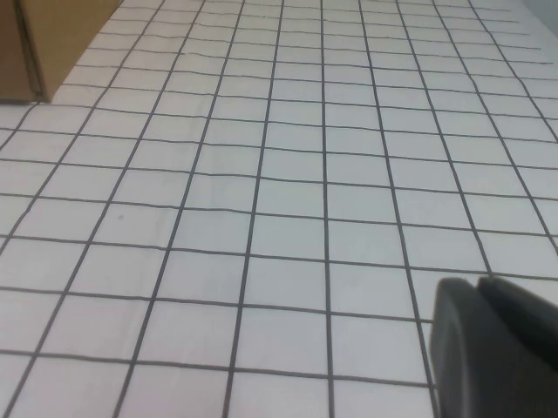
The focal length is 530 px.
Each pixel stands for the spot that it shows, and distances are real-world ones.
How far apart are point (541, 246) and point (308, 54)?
309 millimetres

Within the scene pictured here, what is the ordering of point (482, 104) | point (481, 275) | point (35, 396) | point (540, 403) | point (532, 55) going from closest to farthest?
1. point (540, 403)
2. point (35, 396)
3. point (481, 275)
4. point (482, 104)
5. point (532, 55)

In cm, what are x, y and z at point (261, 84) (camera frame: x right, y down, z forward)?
(-1.0, -12.1, 48.8)

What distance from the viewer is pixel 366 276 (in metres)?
0.31

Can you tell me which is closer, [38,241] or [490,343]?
[490,343]

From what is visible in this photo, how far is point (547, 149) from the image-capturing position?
1.390 ft

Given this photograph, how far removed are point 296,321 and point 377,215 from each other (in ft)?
0.35

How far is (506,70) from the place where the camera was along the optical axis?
0.53 meters

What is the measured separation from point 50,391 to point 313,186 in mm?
209

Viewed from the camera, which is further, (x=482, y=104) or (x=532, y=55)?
(x=532, y=55)

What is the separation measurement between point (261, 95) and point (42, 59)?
180 millimetres

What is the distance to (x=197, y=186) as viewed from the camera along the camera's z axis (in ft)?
1.20

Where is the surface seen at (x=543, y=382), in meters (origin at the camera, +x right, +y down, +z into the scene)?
(0.037, 0.023, 0.073)

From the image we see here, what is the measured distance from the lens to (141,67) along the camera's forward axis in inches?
19.75

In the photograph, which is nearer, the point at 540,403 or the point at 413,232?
the point at 540,403

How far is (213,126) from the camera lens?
0.43 meters

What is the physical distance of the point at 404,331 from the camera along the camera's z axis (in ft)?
0.91

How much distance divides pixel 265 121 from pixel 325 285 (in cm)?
18.4

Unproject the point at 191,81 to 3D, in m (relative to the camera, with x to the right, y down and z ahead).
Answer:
(-0.074, -0.123, 0.485)

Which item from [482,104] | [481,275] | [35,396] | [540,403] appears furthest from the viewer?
[482,104]

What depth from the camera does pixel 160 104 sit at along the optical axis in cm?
44.9

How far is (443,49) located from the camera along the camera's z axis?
569 mm

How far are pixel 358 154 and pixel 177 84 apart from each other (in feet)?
0.60
